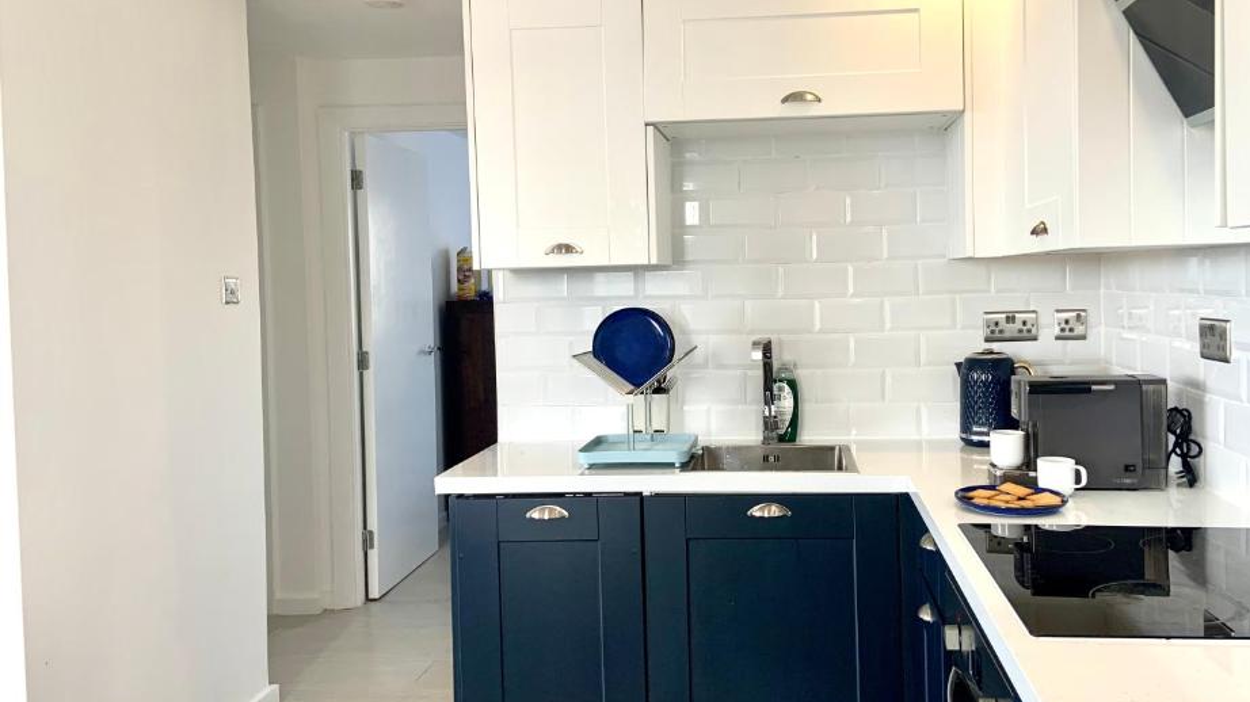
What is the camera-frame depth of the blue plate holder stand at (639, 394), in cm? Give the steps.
Edges: (572, 356), (691, 356)
True size across the view ≈ 33.6 cm
Apparent size = 691 - 572 = 119 px
Focal length ≈ 1010 px
Distance from the camera = focal length * true size / apparent size = 1010 * 33.6 / 119 = 285.2 cm
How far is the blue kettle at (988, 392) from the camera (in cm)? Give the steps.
Edges: (986, 349), (986, 446)
True size across the view ≈ 26.9 cm
Apparent size = 446 - 349 = 97 px
Distance from the camera = focal length * true size / apparent size = 1010 * 26.9 / 97 = 280.1 cm
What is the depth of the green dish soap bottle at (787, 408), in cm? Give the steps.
Edges: (787, 364), (787, 443)
True size across the view ≈ 23.2 cm
Apparent size = 443 - 364 = 79 px
Distance from the camera = focal length * true size / apparent size = 1010 * 23.2 / 79 = 296.6 cm
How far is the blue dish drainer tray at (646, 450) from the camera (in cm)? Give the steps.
Edges: (577, 451), (699, 450)
True size across the view ≈ 31.4 cm
Apparent size = sqrt((699 - 577)^2 + (451 - 450)^2) = 122 px
Distance from the camera = focal length * true size / apparent size = 1010 * 31.4 / 122 = 260.0 cm
